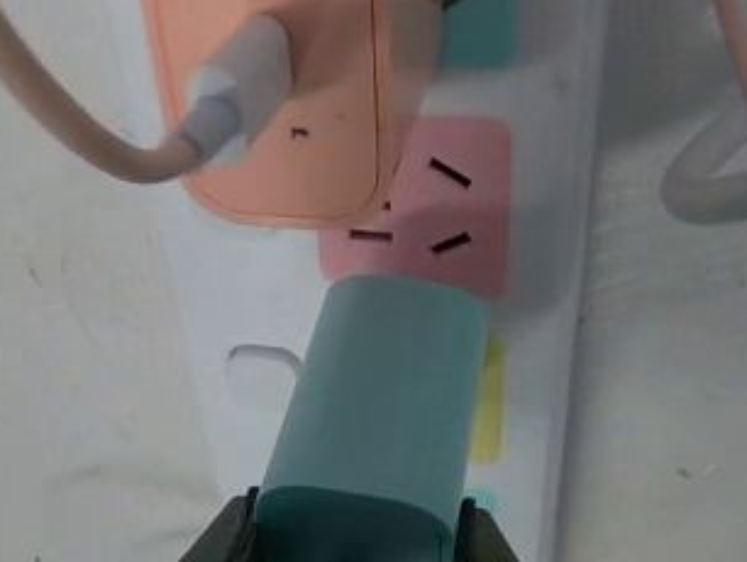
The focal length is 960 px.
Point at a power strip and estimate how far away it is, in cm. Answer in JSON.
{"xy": [491, 196], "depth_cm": 15.8}
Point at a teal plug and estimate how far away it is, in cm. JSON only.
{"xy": [360, 492], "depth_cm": 12.3}
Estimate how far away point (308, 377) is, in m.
0.143
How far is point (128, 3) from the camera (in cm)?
14.8
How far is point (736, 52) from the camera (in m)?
0.158
